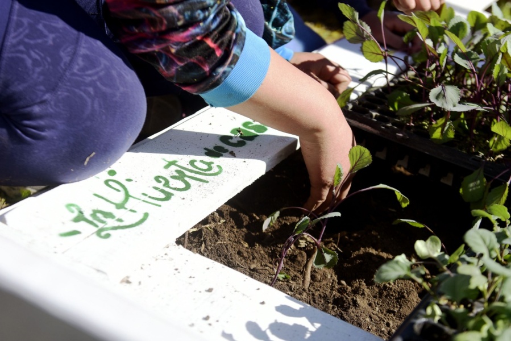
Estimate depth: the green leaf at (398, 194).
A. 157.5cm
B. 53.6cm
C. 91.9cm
C

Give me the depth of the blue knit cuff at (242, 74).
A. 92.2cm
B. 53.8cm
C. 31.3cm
A

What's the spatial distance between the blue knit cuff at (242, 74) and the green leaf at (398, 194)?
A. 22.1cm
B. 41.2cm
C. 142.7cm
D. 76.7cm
A

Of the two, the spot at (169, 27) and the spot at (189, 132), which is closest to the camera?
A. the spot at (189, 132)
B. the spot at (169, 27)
B

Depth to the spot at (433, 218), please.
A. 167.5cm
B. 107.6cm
B

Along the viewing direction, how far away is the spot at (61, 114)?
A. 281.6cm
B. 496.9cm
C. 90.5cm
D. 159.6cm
C

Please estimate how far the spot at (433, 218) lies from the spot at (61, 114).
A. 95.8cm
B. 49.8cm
B

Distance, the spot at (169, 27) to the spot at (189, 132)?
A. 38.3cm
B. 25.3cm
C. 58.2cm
B

